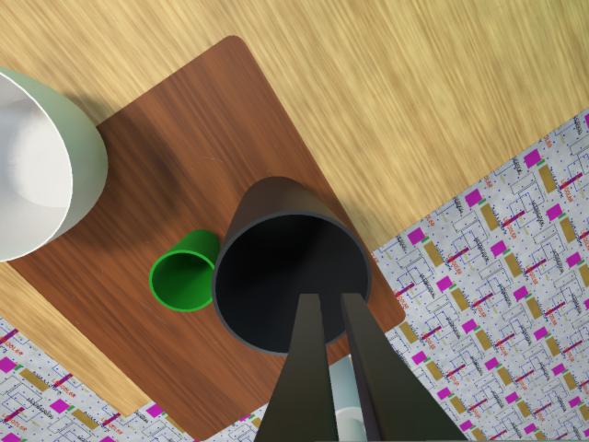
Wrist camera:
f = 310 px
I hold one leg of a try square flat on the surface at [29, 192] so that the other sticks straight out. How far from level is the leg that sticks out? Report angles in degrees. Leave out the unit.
90
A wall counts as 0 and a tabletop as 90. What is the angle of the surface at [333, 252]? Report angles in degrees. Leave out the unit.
2
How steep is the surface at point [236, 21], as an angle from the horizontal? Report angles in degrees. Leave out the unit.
0
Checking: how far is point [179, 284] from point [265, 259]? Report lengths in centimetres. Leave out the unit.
11
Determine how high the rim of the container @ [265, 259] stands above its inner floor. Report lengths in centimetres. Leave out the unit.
20
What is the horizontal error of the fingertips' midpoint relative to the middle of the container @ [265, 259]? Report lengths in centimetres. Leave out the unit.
6
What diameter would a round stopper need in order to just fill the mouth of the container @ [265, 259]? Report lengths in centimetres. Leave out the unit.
11
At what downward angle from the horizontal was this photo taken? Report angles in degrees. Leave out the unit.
73
